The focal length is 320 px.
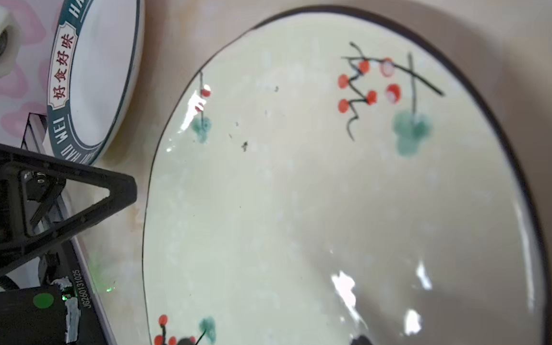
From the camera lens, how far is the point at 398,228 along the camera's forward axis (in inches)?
4.43

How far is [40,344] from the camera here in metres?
0.260

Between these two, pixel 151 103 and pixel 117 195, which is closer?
pixel 117 195

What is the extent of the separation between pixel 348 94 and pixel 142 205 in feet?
0.604

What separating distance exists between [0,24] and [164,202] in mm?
126

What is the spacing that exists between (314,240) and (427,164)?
54 mm

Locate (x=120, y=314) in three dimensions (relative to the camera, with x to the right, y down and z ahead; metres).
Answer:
(-0.125, 0.106, 0.254)

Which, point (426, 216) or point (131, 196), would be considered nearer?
point (426, 216)

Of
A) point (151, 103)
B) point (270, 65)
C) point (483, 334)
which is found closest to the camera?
point (483, 334)

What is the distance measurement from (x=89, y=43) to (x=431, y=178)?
359 mm

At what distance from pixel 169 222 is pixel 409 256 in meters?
0.146

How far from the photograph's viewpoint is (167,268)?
7.75 inches

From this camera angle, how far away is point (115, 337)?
0.255 m

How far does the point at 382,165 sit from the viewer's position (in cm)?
11.7

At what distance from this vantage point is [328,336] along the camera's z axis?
0.416ft

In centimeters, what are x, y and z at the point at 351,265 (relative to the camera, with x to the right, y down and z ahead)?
(2.9, 3.4, 12.4)

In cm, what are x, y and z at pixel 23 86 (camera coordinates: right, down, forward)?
(-37.0, -11.8, 46.3)

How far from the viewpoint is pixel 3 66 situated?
0.620 feet

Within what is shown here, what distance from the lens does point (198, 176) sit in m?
0.189

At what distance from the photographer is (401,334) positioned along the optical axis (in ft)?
0.358

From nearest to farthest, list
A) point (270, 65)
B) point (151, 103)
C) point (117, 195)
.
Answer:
point (270, 65) → point (117, 195) → point (151, 103)

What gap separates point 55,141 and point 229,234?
0.268m
